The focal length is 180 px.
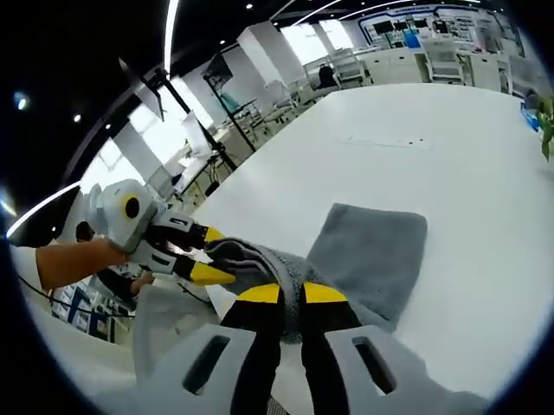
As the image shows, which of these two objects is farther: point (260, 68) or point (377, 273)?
point (260, 68)

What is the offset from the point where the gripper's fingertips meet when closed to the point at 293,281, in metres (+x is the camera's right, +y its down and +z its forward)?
(-0.007, -0.005, -0.021)

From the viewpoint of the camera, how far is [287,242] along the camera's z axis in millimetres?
373

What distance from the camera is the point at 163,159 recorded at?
371.9 cm

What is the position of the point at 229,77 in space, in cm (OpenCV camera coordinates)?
(-58.3, -127.7, 149.7)

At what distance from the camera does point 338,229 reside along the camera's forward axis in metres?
0.324

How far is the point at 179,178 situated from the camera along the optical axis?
0.963 meters

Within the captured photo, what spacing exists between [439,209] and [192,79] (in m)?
5.265

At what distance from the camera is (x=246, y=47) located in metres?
3.305

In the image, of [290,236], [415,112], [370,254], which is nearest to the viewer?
[370,254]

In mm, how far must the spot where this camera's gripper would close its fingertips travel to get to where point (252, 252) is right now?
52

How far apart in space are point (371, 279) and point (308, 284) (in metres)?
0.182

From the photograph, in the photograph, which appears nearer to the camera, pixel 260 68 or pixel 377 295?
pixel 377 295

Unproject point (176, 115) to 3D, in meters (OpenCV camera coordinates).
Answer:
(-2.705, -2.107, 3.514)

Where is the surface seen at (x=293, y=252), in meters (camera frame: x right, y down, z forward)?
(0.013, 0.100, 0.348)

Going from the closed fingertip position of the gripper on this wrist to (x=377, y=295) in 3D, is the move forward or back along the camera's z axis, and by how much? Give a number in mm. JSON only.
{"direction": "forward", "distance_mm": 81}

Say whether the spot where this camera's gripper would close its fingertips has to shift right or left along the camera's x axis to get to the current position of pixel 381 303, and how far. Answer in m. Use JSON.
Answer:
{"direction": "right", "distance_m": 0.119}

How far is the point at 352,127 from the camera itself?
1.884 feet

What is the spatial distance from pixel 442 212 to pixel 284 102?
3388 mm

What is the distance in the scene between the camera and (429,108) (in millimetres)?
422

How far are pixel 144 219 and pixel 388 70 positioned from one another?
290.0cm

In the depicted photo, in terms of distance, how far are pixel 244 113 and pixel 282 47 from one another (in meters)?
2.910

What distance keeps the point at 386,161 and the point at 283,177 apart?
0.309m

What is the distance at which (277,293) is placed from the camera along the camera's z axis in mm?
92

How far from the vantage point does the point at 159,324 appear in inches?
9.31

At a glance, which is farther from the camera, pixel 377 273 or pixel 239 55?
pixel 239 55

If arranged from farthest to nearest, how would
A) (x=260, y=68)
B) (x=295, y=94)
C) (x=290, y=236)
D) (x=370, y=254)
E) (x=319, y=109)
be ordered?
(x=260, y=68), (x=295, y=94), (x=319, y=109), (x=290, y=236), (x=370, y=254)
